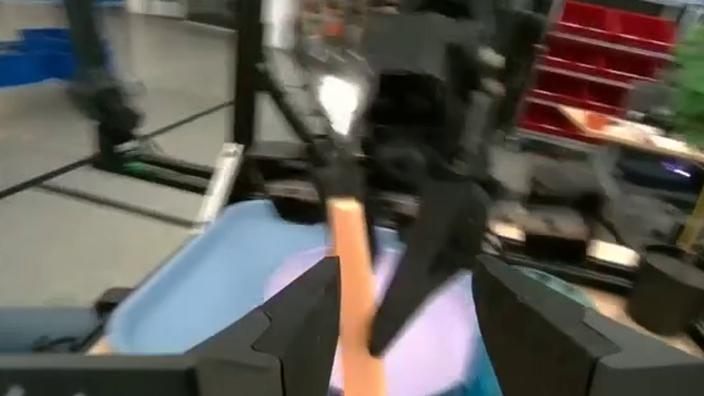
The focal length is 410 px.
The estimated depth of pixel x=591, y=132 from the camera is 211.7 centimetres.
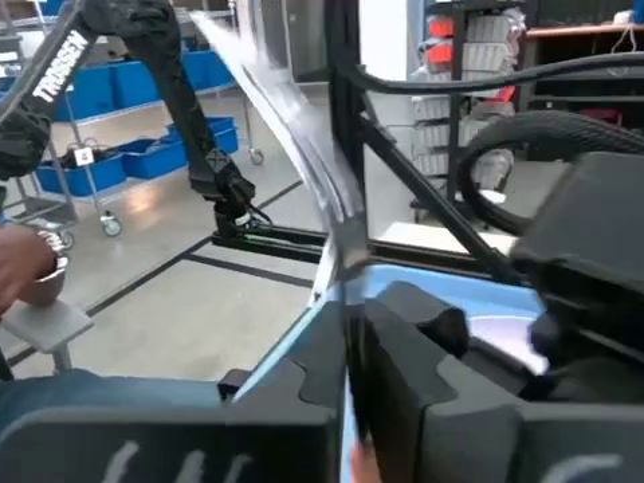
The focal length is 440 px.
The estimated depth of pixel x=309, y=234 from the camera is 76.1 centimetres.
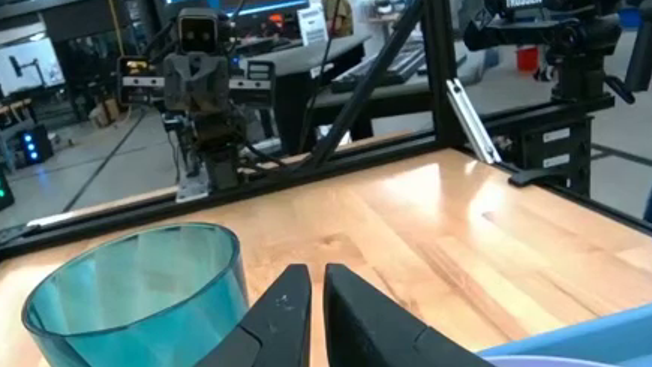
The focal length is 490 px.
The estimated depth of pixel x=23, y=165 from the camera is 488.7 centimetres.
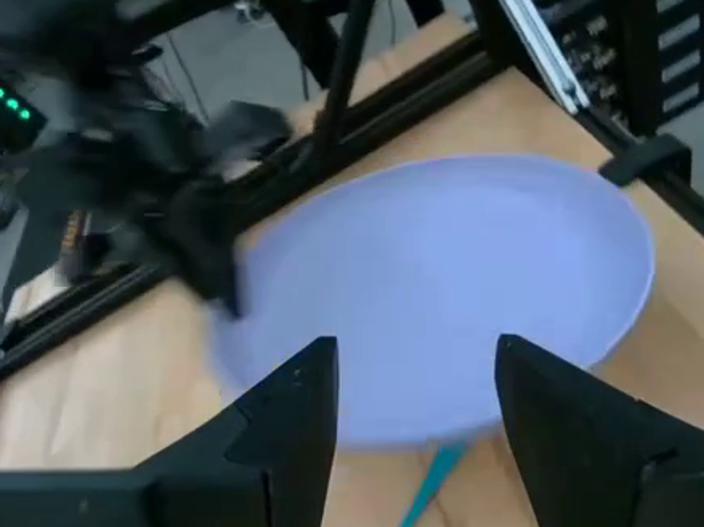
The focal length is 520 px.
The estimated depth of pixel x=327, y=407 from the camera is 8.8 centimetres.
